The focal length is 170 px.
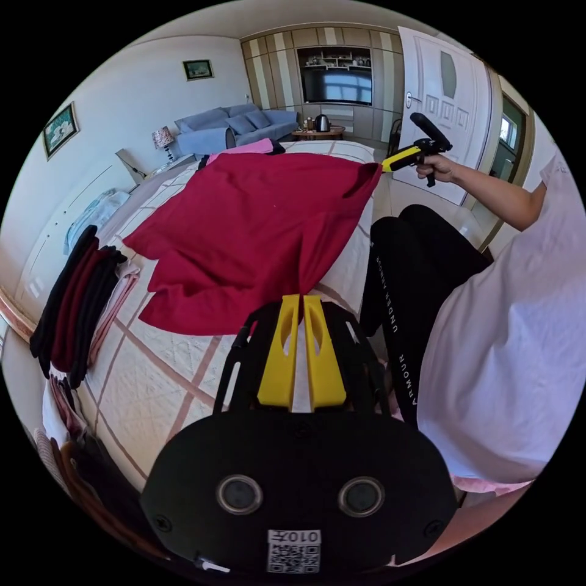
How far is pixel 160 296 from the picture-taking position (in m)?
0.231

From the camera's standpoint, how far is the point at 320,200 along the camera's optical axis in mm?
315

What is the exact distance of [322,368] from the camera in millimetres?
73

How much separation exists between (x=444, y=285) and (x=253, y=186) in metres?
0.499

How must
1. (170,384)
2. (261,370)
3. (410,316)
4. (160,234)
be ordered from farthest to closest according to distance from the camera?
1. (160,234)
2. (410,316)
3. (170,384)
4. (261,370)

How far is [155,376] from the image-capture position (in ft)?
0.575

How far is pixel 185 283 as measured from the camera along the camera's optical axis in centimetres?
23.7

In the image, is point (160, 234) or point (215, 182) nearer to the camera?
point (160, 234)

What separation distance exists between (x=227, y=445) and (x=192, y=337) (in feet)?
0.653

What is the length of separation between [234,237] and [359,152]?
2.008ft

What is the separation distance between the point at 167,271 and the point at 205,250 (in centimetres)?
8.0

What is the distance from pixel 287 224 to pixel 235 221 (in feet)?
0.358

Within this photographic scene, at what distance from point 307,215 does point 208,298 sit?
0.728 ft

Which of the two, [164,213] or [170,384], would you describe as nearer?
[170,384]

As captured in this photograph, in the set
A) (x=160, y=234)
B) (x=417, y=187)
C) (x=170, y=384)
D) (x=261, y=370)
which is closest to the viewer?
(x=261, y=370)

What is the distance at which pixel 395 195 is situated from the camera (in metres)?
1.401

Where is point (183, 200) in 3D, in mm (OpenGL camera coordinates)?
(-362, 319, -432)

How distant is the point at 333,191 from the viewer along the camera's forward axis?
331mm

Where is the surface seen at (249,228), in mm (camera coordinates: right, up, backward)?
(-82, 128, -291)

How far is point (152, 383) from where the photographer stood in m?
0.171

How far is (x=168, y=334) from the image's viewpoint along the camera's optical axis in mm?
206

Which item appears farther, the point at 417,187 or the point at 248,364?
the point at 417,187

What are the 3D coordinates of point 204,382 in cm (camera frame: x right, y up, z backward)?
(-10.7, -9.9, -17.2)
